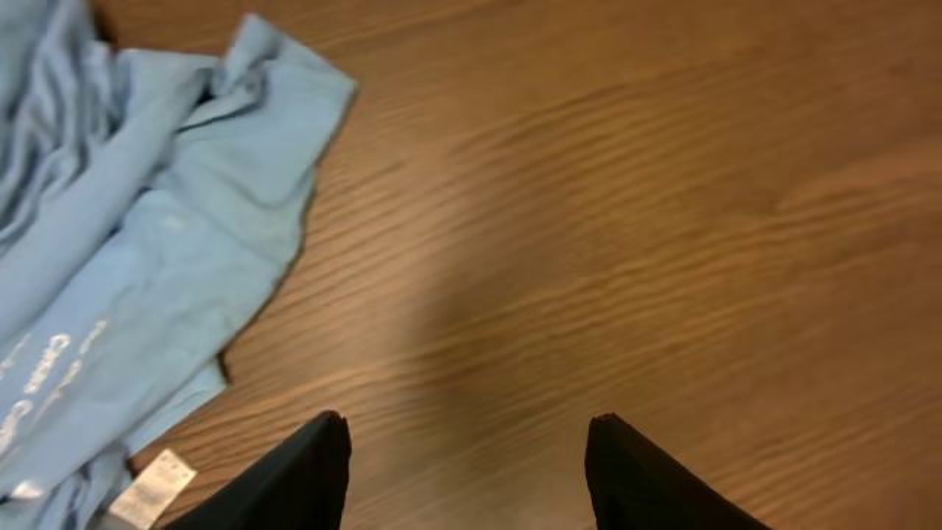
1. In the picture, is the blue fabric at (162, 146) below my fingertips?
No.
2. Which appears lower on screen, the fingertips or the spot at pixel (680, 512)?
The spot at pixel (680, 512).
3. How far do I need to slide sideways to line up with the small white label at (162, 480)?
19.9 cm left.
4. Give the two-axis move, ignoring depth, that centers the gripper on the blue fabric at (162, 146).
19.3 cm left and 1.4 cm up.
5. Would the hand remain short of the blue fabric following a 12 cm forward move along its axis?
Yes.
